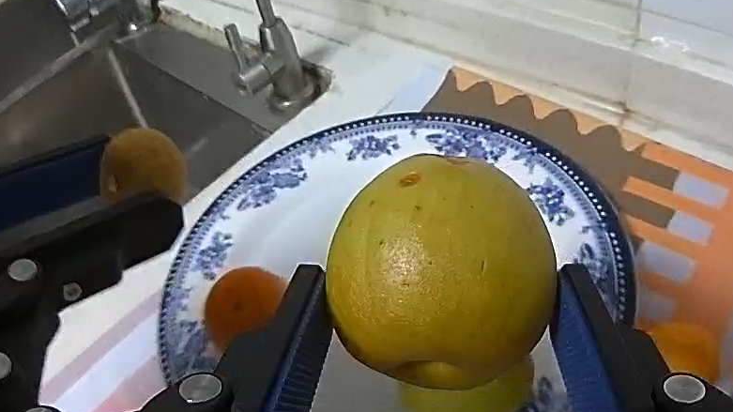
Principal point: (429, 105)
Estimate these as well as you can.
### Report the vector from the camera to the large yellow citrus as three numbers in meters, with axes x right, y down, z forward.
(0.000, 0.025, 0.101)

